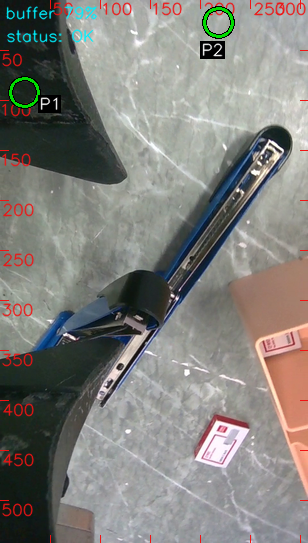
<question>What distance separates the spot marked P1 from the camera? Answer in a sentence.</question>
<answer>The spot marked P1 appears at a camera distance of 7.3 centimetres.</answer>
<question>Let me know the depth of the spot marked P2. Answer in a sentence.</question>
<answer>The camera's distance to the spot marked P2 comes out to 18.3 centimetres.</answer>
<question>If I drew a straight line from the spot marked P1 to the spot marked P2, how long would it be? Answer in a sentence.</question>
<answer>From the spot marked P1 to the spot marked P2 it is 17.9 centimetres.</answer>
